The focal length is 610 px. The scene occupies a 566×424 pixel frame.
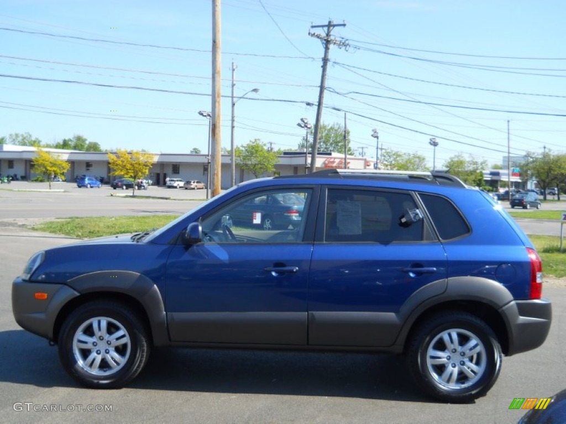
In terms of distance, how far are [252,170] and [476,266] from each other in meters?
66.5

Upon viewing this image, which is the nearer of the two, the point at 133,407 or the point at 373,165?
the point at 133,407

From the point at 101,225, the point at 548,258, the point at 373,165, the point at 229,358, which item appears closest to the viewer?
the point at 229,358

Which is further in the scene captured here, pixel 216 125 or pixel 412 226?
pixel 216 125

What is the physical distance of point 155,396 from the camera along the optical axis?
5.12 metres

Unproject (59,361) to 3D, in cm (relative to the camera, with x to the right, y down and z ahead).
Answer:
(-212, 142, 577)

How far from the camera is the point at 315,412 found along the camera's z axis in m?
4.86

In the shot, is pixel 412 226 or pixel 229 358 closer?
pixel 412 226

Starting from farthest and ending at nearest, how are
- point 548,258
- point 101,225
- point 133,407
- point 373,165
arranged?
point 373,165 → point 101,225 → point 548,258 → point 133,407

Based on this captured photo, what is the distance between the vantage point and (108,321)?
522 cm

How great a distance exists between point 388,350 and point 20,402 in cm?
305

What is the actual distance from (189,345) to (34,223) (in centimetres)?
1955

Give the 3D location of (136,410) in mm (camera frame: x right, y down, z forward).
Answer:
(-1161, 1571, 4793)

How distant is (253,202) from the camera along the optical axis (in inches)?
214

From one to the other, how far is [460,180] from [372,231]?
1.05 metres

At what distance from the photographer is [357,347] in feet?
16.9

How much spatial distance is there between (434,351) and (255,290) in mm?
1602

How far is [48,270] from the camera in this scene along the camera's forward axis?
17.3 ft

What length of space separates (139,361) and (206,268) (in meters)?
1.01

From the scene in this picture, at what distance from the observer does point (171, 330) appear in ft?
16.9

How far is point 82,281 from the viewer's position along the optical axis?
203 inches

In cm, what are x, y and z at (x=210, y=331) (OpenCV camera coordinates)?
(-61, 101, 512)

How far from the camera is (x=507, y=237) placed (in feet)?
17.0
